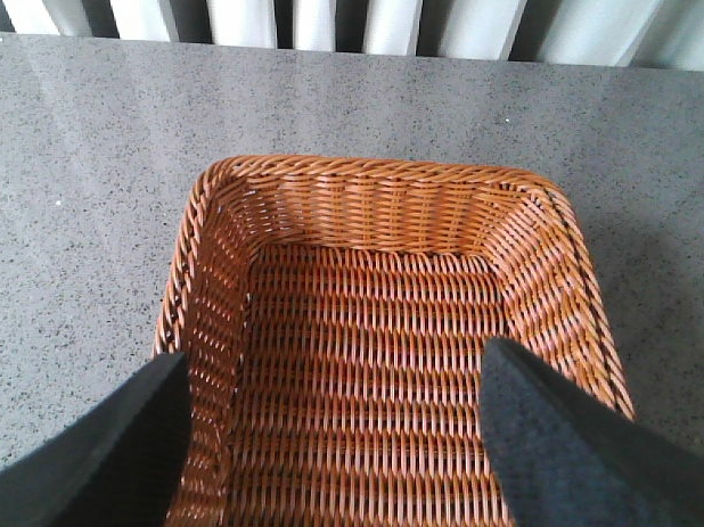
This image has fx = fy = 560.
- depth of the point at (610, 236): 17.3 inches
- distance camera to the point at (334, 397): 13.3 inches
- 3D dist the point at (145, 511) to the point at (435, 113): 18.2 inches
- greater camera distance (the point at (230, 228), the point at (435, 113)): the point at (435, 113)
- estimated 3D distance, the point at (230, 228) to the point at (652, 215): 13.2 inches
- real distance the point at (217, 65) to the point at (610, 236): 14.7 inches
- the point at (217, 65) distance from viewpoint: 20.3 inches
